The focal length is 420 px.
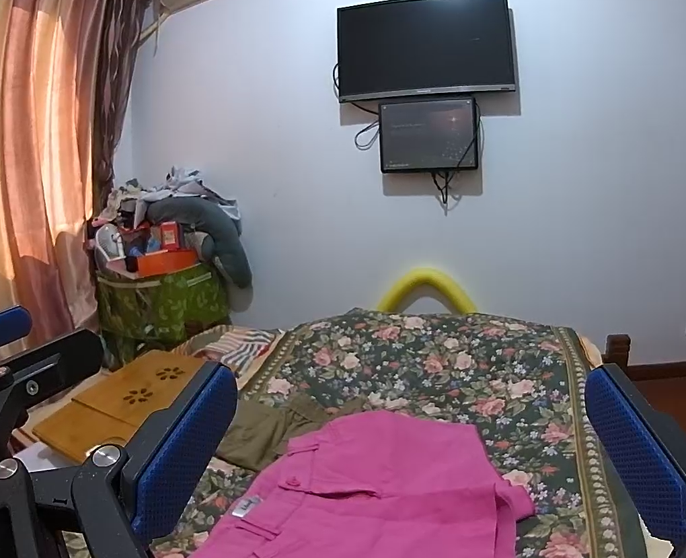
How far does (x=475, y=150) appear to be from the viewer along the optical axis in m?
1.512

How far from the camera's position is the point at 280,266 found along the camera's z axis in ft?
6.633

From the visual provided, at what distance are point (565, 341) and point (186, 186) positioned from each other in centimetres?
177.7

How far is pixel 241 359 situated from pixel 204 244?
857mm

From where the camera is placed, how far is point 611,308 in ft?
5.044

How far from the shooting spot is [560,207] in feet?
4.985

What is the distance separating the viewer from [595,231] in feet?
4.881

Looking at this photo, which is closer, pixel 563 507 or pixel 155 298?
pixel 563 507

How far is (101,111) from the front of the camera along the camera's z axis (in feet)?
6.257

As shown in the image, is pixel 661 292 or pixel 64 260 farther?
pixel 64 260

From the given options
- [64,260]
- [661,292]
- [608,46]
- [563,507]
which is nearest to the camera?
[563,507]

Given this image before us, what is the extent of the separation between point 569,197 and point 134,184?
7.601ft

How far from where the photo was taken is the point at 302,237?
6.387ft

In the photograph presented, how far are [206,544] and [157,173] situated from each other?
2.221 m

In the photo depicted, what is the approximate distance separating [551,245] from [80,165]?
2.342 meters

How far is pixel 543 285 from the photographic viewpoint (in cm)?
162.0

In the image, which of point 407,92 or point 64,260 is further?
point 64,260

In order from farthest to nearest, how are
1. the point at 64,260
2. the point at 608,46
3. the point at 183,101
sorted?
the point at 183,101, the point at 64,260, the point at 608,46

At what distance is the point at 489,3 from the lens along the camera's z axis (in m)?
1.336

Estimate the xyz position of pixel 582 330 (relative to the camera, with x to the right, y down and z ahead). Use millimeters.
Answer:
(1042, 241, 1604)

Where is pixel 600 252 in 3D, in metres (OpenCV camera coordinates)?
(1.073, -0.100, 1.501)

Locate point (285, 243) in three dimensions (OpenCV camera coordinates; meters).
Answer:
(-0.278, -0.165, 1.984)

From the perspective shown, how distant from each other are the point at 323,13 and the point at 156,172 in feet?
4.164
